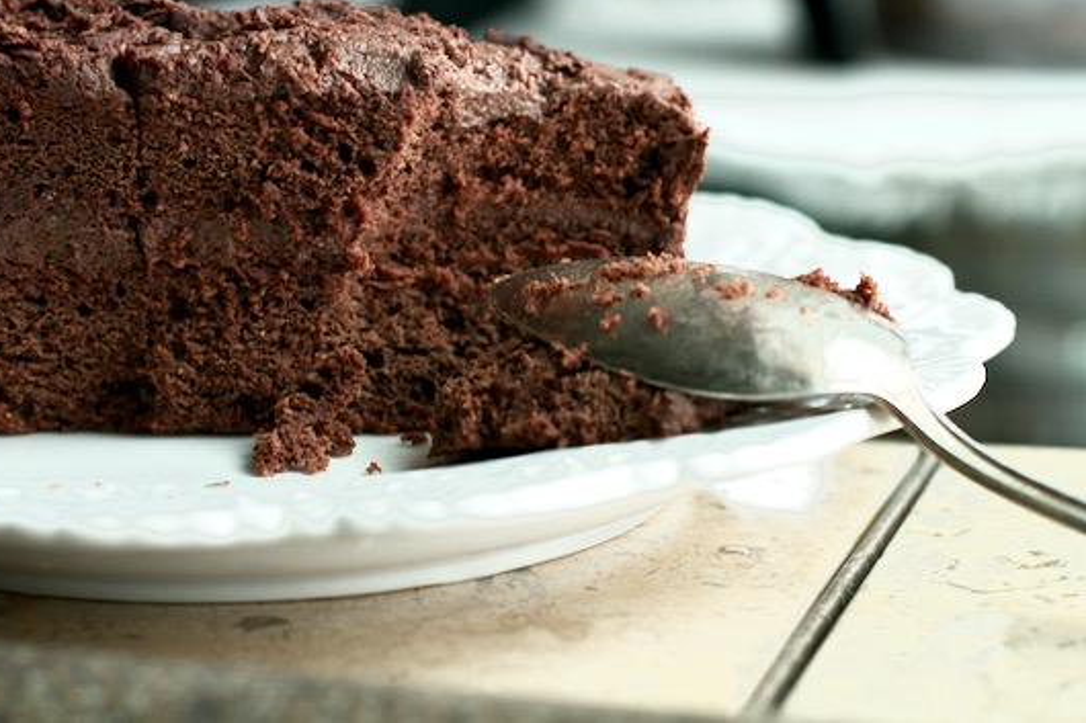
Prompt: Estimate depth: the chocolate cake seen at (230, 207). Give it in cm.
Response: It's about 37.5 centimetres away.

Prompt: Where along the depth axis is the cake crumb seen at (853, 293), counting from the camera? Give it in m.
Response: Roughly 0.351 metres.

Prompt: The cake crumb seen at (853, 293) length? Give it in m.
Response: Around 0.013 metres long.

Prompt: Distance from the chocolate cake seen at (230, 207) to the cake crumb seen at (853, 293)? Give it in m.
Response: I'd say 0.086 metres.

